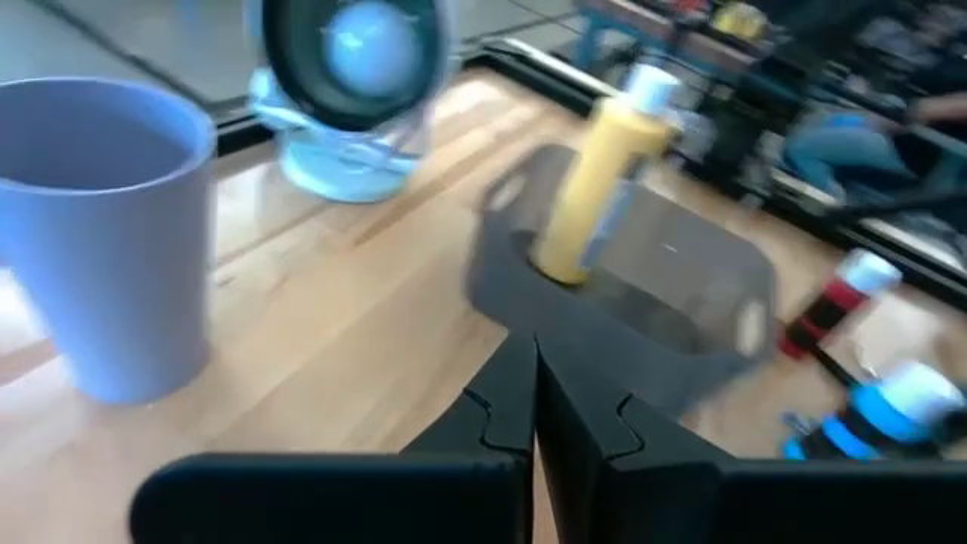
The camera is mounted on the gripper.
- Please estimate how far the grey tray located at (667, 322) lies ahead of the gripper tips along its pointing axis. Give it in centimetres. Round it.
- 27 centimetres
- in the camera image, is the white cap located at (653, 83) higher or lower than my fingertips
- higher
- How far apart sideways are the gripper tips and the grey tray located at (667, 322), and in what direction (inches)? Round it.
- right: 5 inches
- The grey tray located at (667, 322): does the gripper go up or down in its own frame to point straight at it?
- down
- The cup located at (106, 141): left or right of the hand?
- left
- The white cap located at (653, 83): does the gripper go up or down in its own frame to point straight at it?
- up
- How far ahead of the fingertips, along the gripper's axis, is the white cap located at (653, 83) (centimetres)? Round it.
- 23 centimetres
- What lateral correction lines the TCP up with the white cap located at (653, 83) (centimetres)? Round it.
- right: 9 centimetres
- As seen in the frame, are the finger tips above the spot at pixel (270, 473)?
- yes
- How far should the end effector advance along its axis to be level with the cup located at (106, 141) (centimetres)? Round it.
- 11 centimetres
